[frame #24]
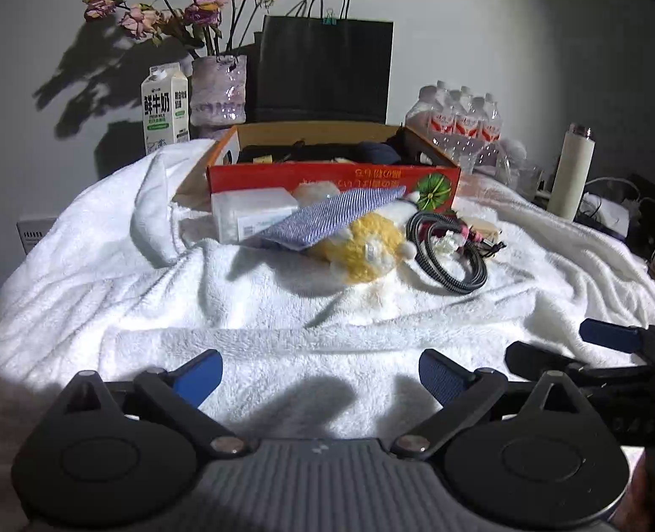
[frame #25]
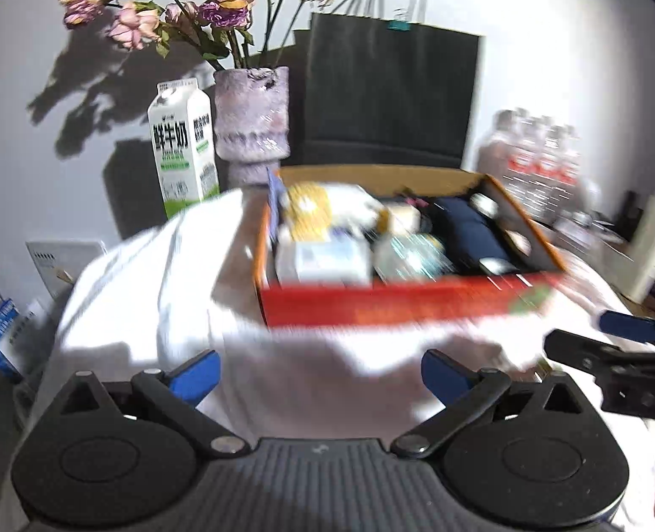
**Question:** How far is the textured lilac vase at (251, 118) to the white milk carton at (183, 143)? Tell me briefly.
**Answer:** roughly 4.1 in

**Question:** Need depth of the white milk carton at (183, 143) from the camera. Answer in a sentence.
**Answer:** It's roughly 15.3 in from the lens.

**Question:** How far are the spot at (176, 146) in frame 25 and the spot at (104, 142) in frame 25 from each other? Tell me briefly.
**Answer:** Around 13.7 in.

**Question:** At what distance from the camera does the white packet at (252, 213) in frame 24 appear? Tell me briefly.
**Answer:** Depth: 11.6 in.

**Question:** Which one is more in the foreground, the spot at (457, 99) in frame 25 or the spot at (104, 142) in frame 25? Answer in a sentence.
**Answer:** The spot at (457, 99) in frame 25 is nearer.

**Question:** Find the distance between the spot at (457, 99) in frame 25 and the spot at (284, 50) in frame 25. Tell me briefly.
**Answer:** Just about 11.6 in.

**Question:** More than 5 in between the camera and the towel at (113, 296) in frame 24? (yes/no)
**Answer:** yes

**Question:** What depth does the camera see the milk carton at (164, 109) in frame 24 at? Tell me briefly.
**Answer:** Roughly 18.9 in.

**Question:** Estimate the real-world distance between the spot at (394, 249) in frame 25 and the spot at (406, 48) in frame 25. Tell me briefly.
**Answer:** About 11.9 in.

